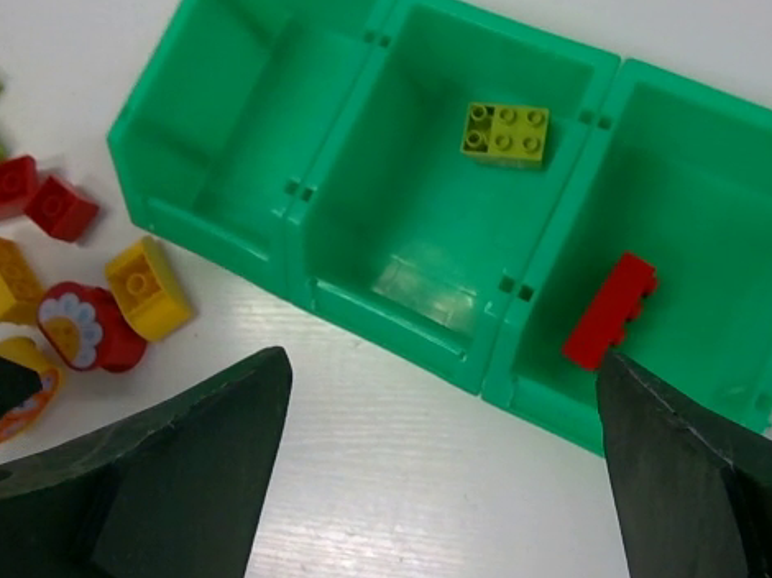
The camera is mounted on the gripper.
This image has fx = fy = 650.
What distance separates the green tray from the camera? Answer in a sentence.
It's 0.328 meters away.

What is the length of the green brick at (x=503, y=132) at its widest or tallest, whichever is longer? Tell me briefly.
close to 0.048 meters

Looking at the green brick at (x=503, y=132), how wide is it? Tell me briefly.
0.033 meters or so.

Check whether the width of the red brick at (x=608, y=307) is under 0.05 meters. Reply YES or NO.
YES

